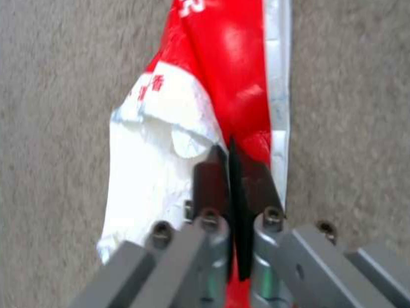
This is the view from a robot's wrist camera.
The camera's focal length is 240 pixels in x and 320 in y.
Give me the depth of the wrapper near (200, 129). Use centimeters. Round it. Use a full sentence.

The wrapper near (200, 129) lies at roughly 12cm from the camera.

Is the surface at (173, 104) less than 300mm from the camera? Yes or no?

yes

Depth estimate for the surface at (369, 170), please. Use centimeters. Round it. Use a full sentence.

The distance from the camera to the surface at (369, 170) is 9cm.

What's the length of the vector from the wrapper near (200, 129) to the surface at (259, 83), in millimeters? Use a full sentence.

The distance from the wrapper near (200, 129) to the surface at (259, 83) is 33mm.

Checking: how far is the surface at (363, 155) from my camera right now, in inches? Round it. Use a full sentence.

From the viewpoint of this photo, the surface at (363, 155) is 4in away.

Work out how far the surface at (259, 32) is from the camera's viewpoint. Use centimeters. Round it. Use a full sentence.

From the lens, the surface at (259, 32) is about 11cm away.

